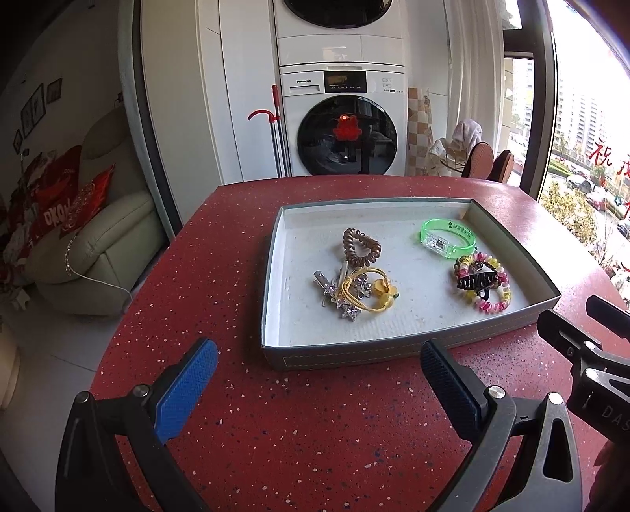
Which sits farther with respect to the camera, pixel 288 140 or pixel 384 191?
pixel 288 140

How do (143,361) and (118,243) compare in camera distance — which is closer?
(143,361)

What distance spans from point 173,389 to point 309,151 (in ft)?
3.948

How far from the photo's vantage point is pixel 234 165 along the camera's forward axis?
1058 millimetres

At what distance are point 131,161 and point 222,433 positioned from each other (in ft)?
4.378

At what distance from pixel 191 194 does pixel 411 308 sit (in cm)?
100.9

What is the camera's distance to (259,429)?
0.459 ft

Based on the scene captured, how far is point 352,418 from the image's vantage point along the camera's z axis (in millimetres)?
144

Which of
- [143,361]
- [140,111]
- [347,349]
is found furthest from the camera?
[140,111]

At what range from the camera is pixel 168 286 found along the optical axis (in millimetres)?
263

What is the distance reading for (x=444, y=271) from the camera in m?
0.239

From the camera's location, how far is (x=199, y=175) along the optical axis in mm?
861

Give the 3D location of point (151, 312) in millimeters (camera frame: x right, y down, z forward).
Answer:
(-192, 50, 231)

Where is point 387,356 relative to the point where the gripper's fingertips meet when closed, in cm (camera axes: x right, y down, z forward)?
(5.1, 2.9, 3.5)

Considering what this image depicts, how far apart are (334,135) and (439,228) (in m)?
0.950

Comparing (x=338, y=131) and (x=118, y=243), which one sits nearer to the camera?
(x=118, y=243)

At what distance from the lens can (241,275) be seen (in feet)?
0.872

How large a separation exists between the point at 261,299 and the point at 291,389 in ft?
0.330

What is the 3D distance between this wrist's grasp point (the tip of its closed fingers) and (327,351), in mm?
31

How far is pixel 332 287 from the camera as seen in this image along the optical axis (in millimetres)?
224

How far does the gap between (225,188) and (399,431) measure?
1.743 feet

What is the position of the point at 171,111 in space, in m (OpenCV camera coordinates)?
(-0.566, -0.609, 0.662)

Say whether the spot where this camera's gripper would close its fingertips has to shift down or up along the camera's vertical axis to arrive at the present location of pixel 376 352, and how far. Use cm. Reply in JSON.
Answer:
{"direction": "down", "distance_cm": 2.3}

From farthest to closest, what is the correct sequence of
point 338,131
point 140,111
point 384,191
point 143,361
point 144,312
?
point 338,131, point 140,111, point 384,191, point 144,312, point 143,361

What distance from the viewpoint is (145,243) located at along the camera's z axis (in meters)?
0.904

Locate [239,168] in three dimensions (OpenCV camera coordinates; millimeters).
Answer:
(-403, -524, 1140)

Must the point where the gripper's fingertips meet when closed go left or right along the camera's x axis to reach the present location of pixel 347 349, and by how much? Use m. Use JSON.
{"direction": "right", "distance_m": 0.019}
